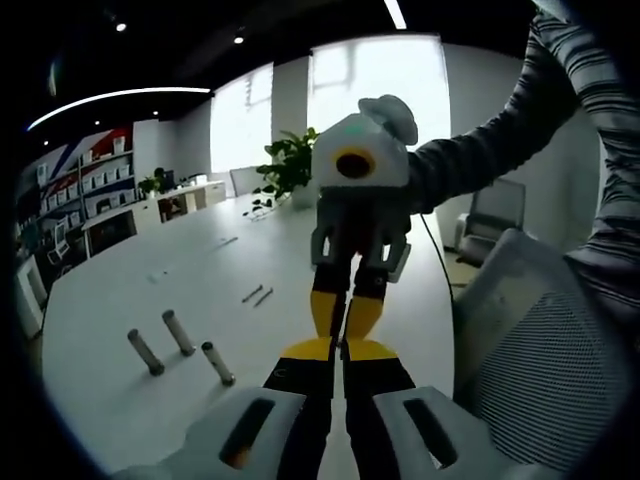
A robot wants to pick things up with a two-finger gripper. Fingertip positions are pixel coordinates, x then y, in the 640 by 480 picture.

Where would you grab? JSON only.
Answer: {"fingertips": [[204, 371], [231, 356]]}

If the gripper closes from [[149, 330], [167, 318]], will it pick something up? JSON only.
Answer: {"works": false, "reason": "misses"}

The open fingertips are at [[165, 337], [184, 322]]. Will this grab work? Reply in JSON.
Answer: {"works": true}

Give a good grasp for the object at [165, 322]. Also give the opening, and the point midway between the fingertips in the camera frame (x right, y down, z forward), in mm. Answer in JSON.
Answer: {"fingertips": [[165, 339], [189, 325]], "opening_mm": 42, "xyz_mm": [-199, 113, 199]}

